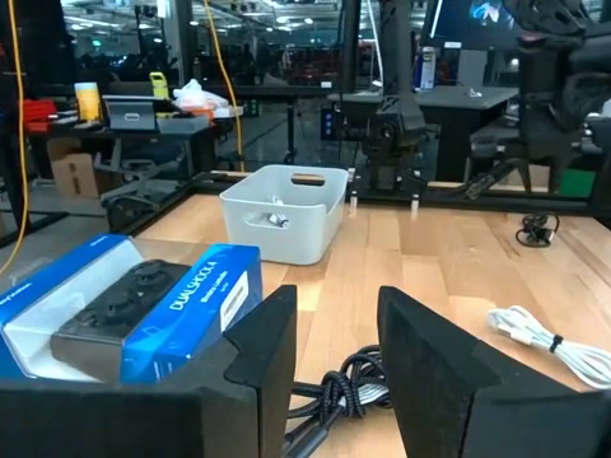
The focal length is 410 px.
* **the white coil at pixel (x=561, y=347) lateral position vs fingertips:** right: 0.220 metres
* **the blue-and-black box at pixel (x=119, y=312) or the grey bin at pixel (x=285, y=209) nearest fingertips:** the blue-and-black box
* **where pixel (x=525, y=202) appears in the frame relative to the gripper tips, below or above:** above
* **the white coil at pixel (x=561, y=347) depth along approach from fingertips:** 0.208 metres
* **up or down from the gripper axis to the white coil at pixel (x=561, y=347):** down
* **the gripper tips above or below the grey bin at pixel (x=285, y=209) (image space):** below
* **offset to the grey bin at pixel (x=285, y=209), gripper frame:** left: 0.029 metres, down: 0.087 metres, forward: 0.380 metres
